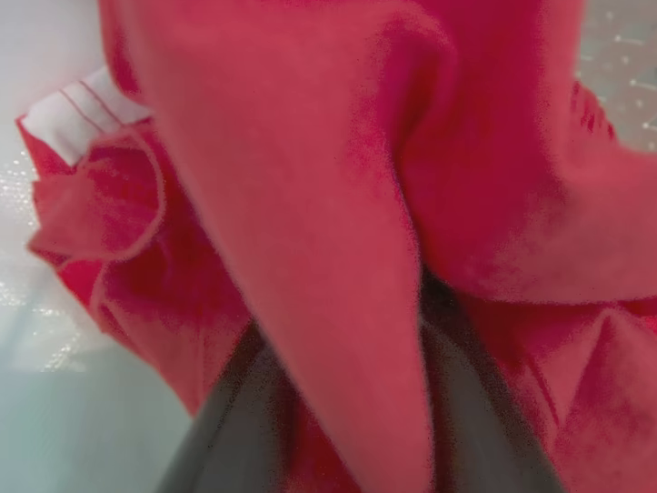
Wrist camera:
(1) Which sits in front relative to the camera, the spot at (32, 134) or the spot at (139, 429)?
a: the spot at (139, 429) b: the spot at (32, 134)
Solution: b: the spot at (32, 134)
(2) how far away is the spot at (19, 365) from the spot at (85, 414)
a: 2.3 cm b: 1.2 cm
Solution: a: 2.3 cm
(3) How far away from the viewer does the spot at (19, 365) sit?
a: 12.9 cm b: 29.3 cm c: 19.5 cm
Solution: a: 12.9 cm
